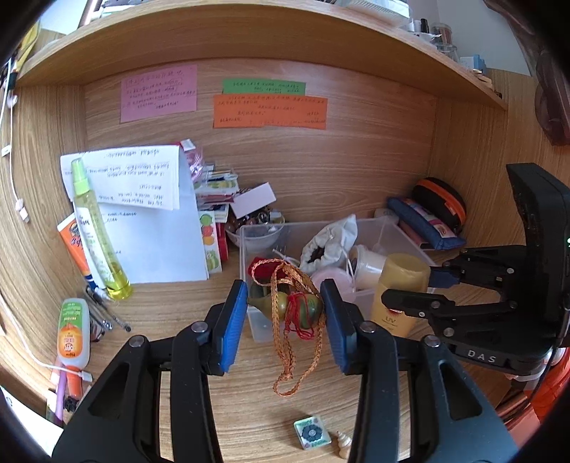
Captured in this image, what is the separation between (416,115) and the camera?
0.403m

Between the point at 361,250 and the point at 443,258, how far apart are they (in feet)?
0.849

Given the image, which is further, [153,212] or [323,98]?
[323,98]

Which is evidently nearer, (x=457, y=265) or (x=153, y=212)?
(x=457, y=265)

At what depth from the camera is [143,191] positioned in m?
0.202

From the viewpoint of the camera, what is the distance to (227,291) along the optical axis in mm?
307

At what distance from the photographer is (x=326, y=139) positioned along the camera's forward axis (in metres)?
0.396

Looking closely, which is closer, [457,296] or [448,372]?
[448,372]

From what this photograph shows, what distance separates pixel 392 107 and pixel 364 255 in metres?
0.345

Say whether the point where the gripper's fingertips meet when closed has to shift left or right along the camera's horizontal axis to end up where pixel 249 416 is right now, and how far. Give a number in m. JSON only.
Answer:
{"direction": "left", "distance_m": 0.035}

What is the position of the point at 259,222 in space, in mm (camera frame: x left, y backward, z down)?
(43, -357, -13)

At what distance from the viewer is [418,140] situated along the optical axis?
1.440 feet

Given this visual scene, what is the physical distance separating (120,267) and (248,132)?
307 millimetres

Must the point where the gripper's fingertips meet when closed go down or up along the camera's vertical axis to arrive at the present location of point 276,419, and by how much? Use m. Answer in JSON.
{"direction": "down", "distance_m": 0.149}

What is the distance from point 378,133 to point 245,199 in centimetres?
31.7

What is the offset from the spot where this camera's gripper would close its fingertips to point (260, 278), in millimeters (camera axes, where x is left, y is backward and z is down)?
(32, -152, 28)

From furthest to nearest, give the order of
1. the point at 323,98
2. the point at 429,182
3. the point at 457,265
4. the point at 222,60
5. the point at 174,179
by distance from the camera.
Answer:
1. the point at 429,182
2. the point at 323,98
3. the point at 222,60
4. the point at 174,179
5. the point at 457,265

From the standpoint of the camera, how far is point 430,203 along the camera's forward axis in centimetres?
41.7

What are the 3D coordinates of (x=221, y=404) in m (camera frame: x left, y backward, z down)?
(0.065, -0.163, 0.175)

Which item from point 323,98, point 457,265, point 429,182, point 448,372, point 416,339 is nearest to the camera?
point 448,372

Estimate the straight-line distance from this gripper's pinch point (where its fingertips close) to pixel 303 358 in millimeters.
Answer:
144

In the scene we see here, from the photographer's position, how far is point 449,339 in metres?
0.092

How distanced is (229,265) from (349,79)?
1.353 feet

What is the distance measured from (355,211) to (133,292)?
48.3 centimetres

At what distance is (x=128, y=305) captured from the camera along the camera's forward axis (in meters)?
0.254

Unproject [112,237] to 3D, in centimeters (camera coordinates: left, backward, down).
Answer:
(25.8, -25.3, 1.0)

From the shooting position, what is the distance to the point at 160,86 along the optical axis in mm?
264
